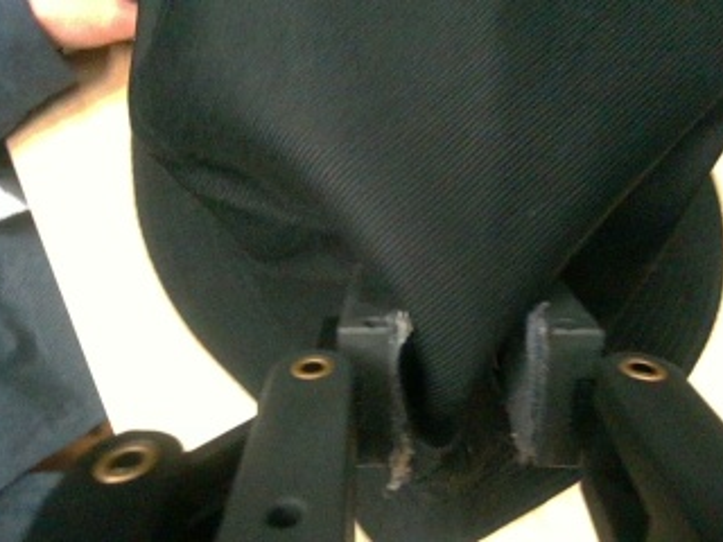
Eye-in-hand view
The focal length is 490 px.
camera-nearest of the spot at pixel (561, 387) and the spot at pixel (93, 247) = the spot at pixel (561, 387)
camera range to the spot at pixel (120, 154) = 40.8 cm
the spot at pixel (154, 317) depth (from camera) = 38.0 cm
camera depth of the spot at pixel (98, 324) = 38.4 cm
